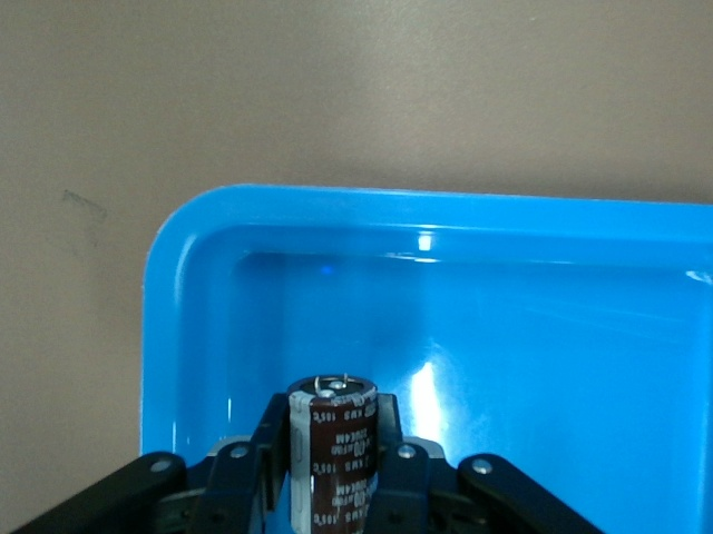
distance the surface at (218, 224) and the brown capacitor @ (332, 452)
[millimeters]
85 millimeters.
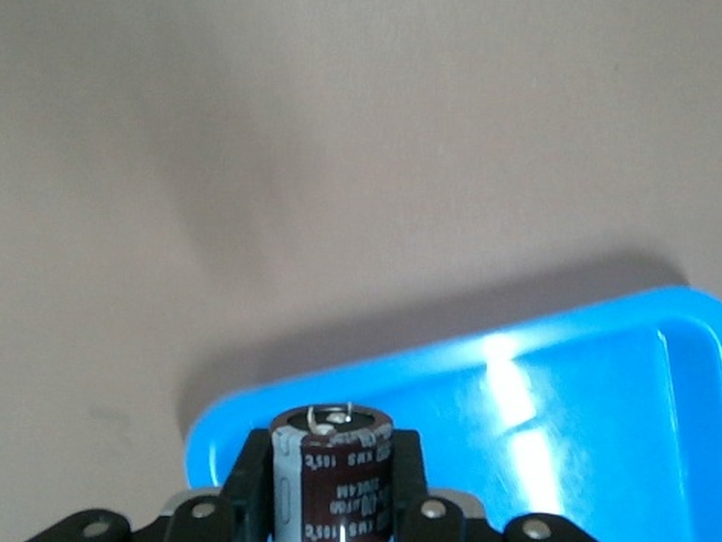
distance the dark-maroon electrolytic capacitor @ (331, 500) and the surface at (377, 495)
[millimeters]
11 millimeters.
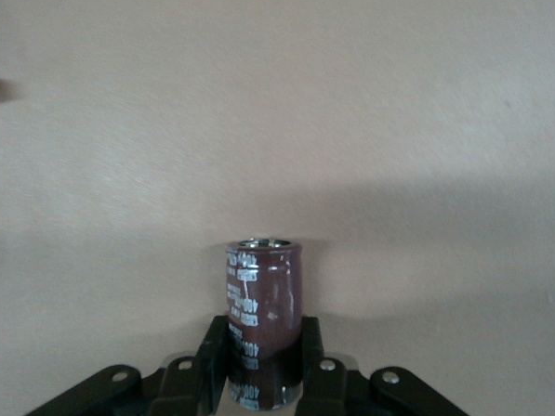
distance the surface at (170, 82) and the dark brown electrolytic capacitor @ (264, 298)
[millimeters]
103 millimeters.
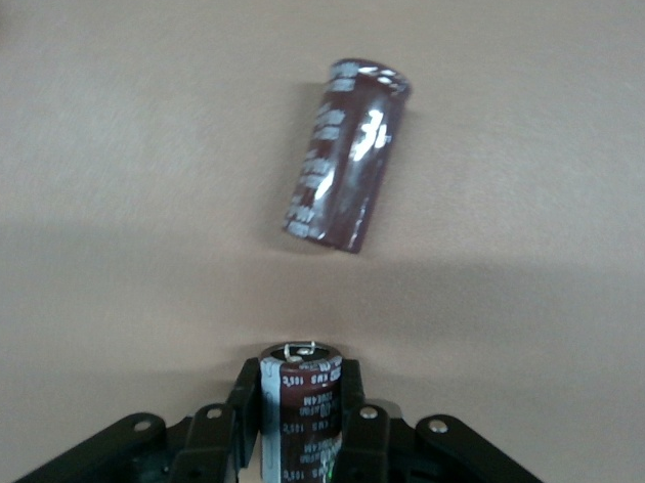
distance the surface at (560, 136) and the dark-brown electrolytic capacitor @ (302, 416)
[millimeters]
150 millimeters.
